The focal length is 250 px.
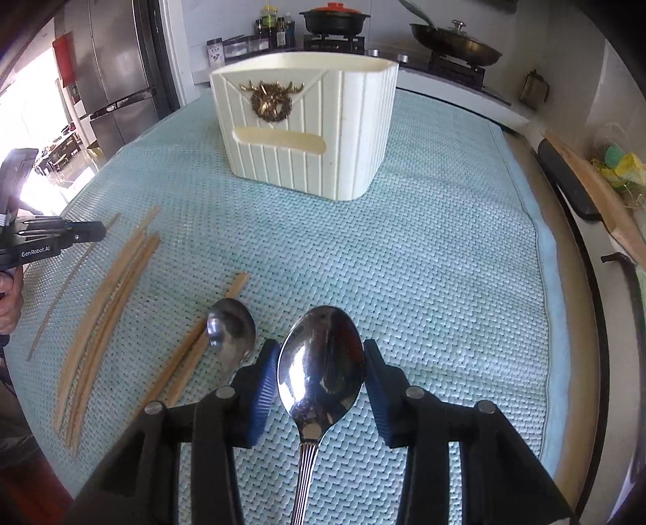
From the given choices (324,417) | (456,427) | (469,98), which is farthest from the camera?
(469,98)

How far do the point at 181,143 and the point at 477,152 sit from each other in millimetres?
478

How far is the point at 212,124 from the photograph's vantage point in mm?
345

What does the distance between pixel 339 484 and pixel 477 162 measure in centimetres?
40.6

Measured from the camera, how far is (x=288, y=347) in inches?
4.27

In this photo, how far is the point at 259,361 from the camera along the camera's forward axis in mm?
98

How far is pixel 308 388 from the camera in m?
0.099

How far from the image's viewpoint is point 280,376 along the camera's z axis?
4.01 inches

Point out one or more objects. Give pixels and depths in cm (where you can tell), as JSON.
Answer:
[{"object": "wooden board", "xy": [597, 202]}, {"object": "cream utensil holder", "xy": [303, 121], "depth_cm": 15.0}, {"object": "steel fridge", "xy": [116, 72]}, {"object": "large steel spoon", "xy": [321, 363], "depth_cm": 10.4}]

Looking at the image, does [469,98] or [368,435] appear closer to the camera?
[368,435]

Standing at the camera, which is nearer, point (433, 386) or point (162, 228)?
point (433, 386)

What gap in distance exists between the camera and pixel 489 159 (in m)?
0.292

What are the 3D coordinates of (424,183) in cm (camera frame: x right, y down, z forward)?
(11.6, -10.5, 24.1)

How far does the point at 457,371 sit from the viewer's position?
140 millimetres

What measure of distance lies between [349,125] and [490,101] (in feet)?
1.745

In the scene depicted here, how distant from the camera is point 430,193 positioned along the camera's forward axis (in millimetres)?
233

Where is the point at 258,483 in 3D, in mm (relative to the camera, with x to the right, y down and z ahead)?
(-36, 119, 105)

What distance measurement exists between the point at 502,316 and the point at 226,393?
198 millimetres
